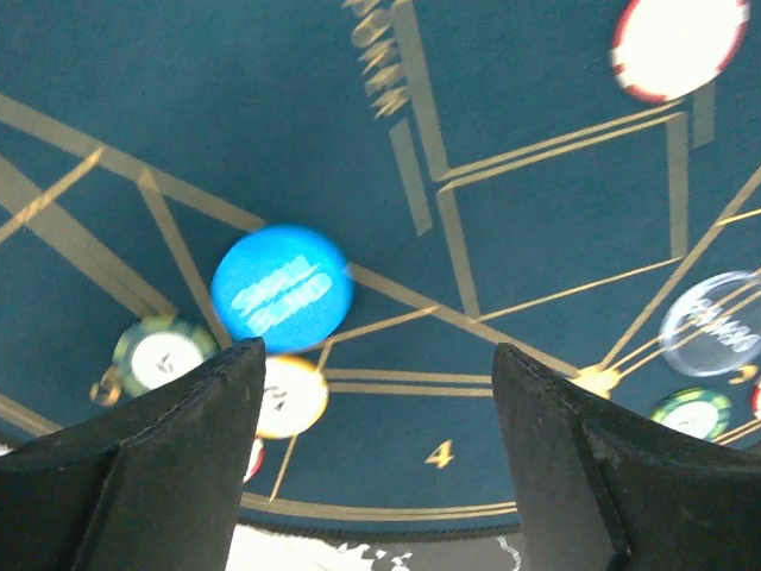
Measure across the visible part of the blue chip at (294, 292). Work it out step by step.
Real span ≈ 5.0 cm
Endpoints: (220, 264), (347, 313)
Apparent span = √((347 - 220)² + (313 - 264)²) = 136 px
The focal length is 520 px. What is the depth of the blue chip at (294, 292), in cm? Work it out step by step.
Depth = focal length · real span / apparent span = 520 · 5.0 / 136 = 19.1 cm
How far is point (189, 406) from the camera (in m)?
0.096
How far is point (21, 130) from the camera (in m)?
0.164
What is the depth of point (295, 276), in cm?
19.0
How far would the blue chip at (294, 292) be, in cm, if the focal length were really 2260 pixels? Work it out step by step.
Depth = focal length · real span / apparent span = 2260 · 5.0 / 136 = 83.1 cm
